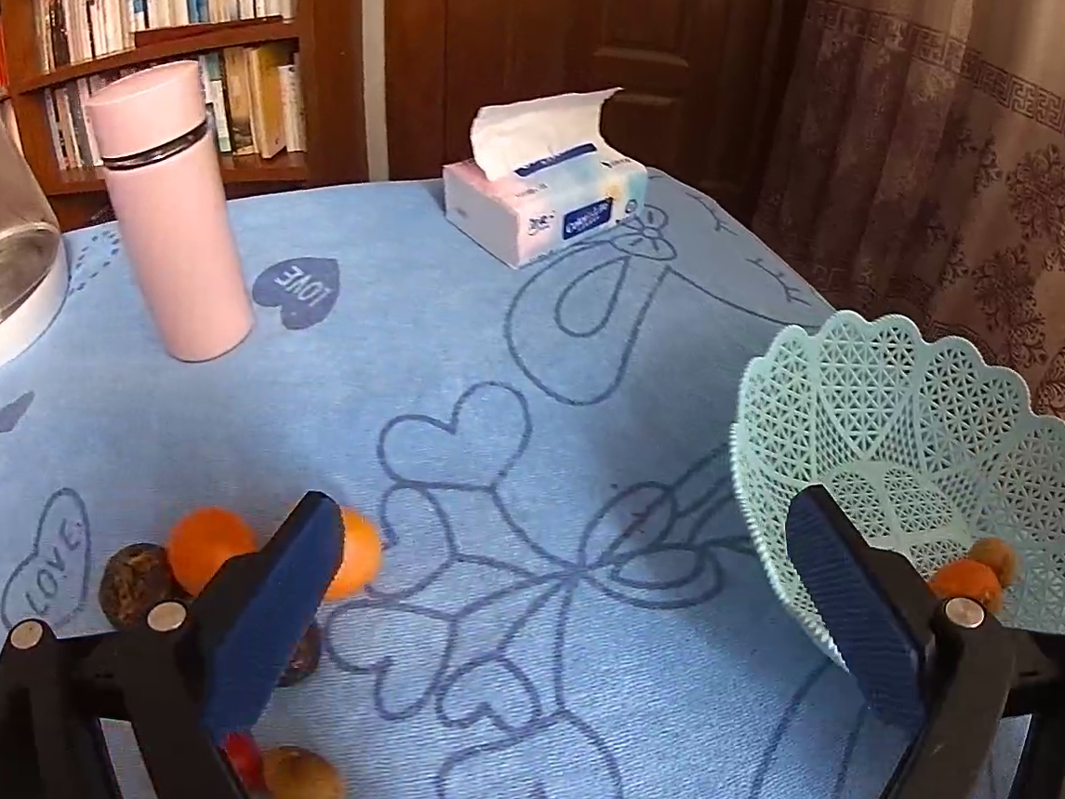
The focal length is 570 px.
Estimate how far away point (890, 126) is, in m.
0.676
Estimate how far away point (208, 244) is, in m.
0.258
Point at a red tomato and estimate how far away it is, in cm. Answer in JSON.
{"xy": [252, 762], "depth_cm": 12.1}
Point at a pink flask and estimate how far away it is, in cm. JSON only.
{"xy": [149, 124], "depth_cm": 19.9}
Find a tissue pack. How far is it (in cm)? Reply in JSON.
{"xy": [541, 182], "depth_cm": 37.3}
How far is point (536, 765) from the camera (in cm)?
15.3
